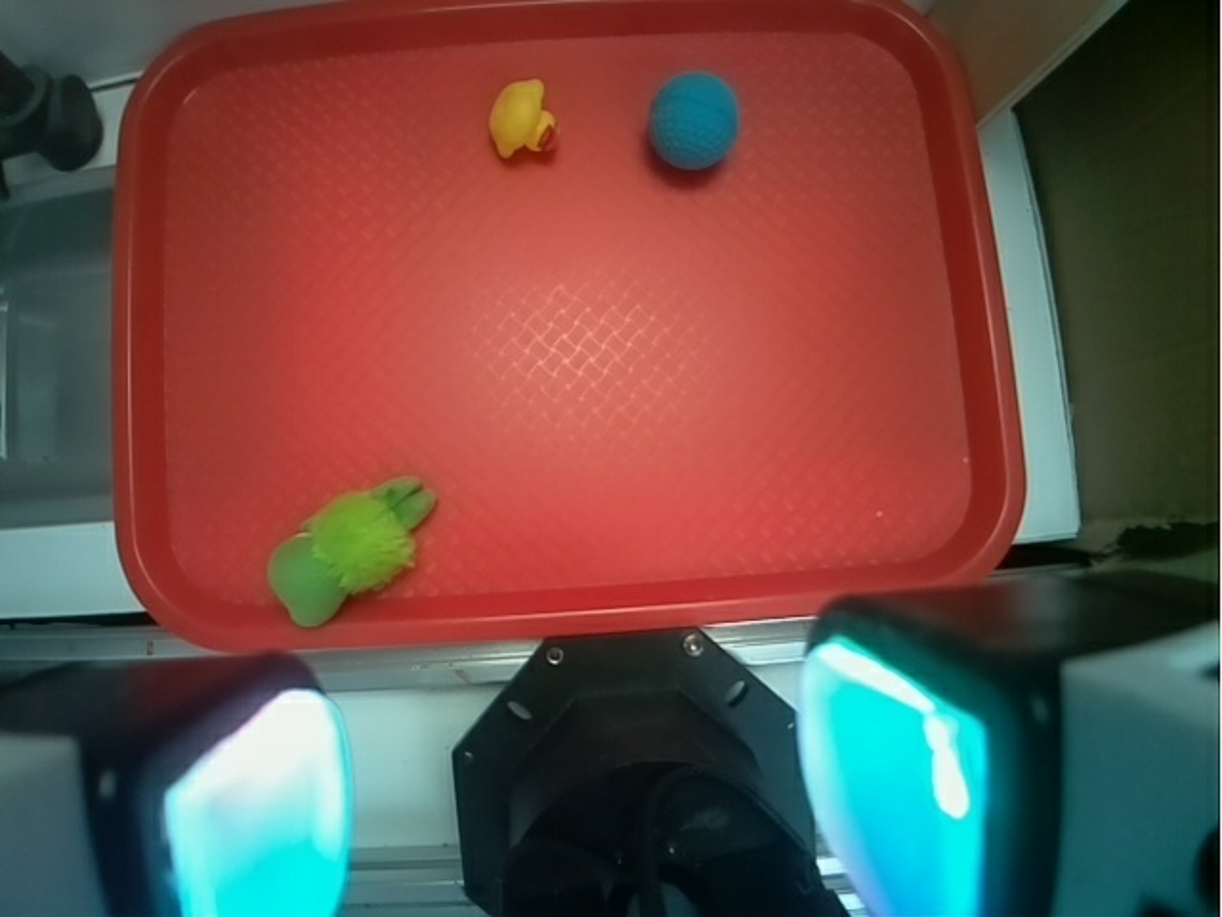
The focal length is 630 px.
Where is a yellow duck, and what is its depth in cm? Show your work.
Pixel: (520, 119)
Opposite edges: (511, 83), (529, 151)
Apparent size = √((529 − 511)² + (151 − 83)²) = 70 px
Actual size ≈ 3.1 cm
Depth = focal length × actual size / apparent size = 630 × 3.1 / 70 = 27.9 cm
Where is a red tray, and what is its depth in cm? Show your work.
Pixel: (573, 602)
Opposite edges: (114, 335), (1001, 294)
Apparent size = √((1001 − 114)² + (335 − 294)²) = 888 px
Actual size ≈ 40.2 cm
Depth = focal length × actual size / apparent size = 630 × 40.2 / 888 = 28.5 cm
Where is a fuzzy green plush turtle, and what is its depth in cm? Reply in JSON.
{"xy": [348, 551], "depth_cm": 25.6}
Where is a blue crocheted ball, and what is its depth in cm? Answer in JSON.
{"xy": [692, 119], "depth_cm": 26.6}
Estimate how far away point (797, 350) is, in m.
0.286
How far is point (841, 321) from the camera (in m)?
0.287
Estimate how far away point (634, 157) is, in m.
0.292
